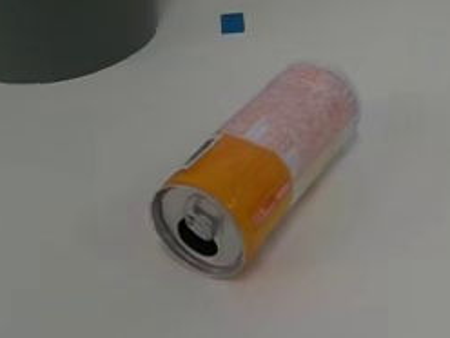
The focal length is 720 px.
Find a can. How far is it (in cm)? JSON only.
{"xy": [233, 193], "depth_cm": 31.7}
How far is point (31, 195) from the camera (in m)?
0.403
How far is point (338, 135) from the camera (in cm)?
38.2
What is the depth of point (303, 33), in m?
0.546
